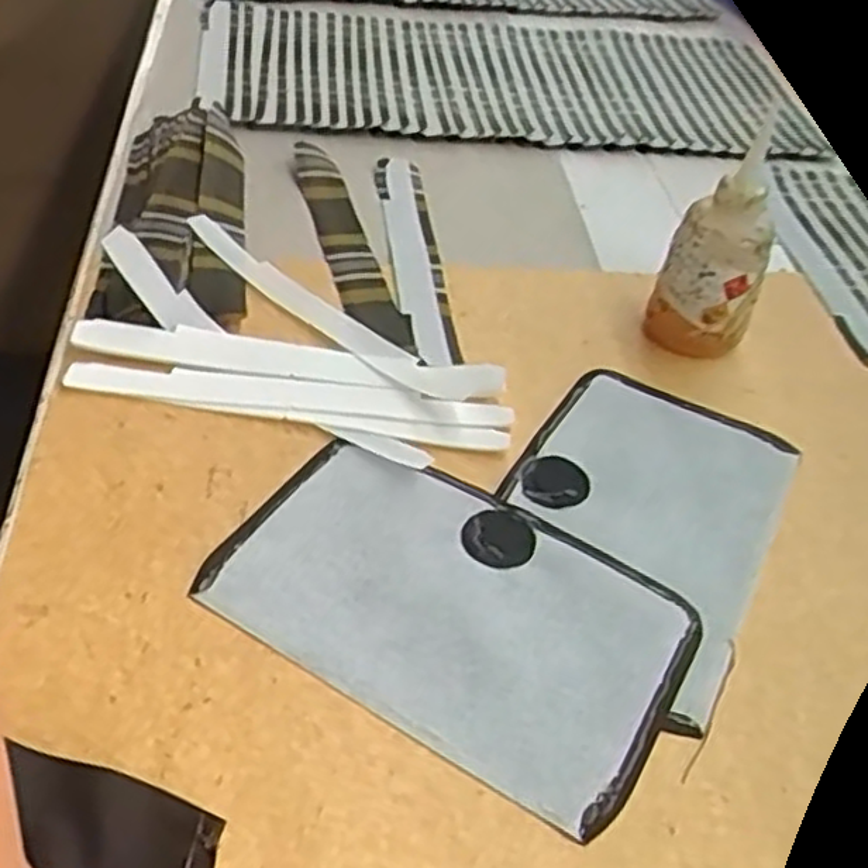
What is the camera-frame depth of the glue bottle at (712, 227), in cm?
56.2
